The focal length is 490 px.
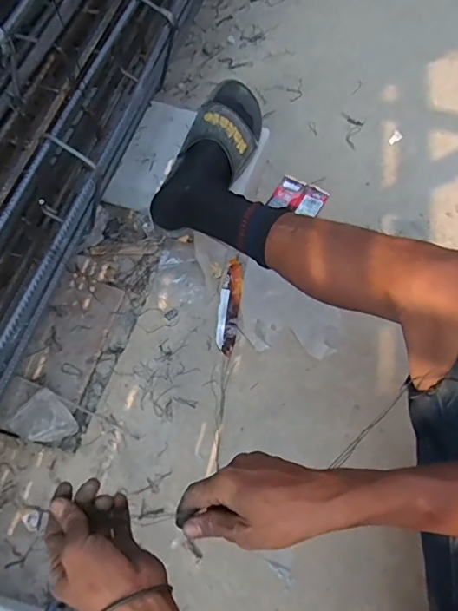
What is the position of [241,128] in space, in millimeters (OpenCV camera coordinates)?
(20, -276, 760)

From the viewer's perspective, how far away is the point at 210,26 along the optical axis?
1.10 m

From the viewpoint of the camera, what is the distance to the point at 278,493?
0.37m

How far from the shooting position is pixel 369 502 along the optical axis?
1.190ft

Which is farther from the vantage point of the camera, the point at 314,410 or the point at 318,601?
the point at 314,410

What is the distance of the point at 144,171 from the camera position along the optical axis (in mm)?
825

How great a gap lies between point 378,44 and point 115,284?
0.78 meters

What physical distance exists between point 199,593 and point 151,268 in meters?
0.49

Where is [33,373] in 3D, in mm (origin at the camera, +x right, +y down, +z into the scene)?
(-298, 104, 744)

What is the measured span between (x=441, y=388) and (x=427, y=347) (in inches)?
1.77

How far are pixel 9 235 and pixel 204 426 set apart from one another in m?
0.37

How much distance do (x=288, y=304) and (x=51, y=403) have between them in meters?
0.39

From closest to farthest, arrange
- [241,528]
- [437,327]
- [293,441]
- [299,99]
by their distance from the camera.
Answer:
[241,528]
[437,327]
[293,441]
[299,99]

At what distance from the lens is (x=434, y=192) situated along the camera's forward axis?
0.88 metres

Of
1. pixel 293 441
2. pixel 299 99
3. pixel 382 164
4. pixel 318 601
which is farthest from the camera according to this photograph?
pixel 299 99

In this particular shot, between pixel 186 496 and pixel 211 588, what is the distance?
267 mm

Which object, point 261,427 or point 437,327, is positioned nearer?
point 437,327

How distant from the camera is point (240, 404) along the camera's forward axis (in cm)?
71.6

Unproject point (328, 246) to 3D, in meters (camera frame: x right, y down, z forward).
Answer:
(0.119, -0.070, 0.584)

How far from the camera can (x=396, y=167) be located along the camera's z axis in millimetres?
898

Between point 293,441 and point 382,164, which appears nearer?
point 293,441

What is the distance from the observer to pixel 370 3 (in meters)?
1.13

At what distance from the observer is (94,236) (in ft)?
2.80
